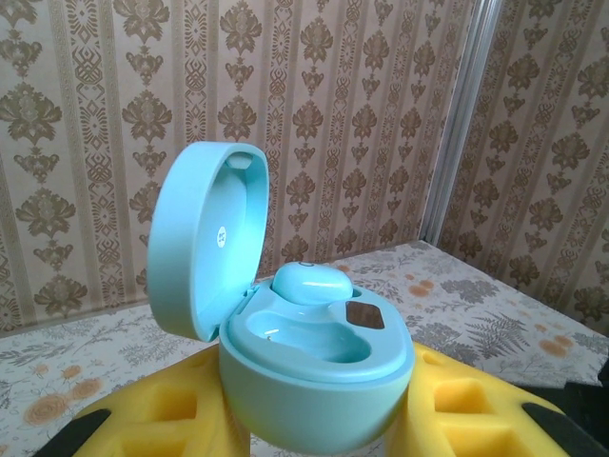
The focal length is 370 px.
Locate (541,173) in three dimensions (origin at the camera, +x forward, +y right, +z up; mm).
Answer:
(777, 495, 117)

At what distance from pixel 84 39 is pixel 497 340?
2.490 feet

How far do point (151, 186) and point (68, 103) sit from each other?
0.156m

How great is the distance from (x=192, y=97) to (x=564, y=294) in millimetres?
819

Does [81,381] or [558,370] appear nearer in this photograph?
[81,381]

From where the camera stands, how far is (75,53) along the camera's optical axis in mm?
468

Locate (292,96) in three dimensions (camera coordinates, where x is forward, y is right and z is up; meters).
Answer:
(0.659, -0.027, 0.236)

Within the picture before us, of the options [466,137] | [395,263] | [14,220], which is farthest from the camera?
[466,137]

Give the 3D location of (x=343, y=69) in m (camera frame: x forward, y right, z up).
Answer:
(0.695, 0.068, 0.299)

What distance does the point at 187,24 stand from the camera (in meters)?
0.525

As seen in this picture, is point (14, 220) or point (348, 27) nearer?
point (14, 220)

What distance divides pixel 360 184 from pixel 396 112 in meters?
0.173

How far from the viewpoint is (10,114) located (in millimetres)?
456

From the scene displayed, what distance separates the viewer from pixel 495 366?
0.562 metres

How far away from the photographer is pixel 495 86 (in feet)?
2.732

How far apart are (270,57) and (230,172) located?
23.08 inches

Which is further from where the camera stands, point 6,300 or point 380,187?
point 380,187

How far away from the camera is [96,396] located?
0.436 metres

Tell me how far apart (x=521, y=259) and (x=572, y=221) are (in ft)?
0.445

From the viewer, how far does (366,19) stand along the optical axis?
0.679 meters

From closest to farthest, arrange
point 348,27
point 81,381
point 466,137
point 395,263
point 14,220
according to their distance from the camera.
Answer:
point 81,381, point 14,220, point 348,27, point 395,263, point 466,137

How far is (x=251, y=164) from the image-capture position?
9.1 cm

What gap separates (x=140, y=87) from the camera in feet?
1.713
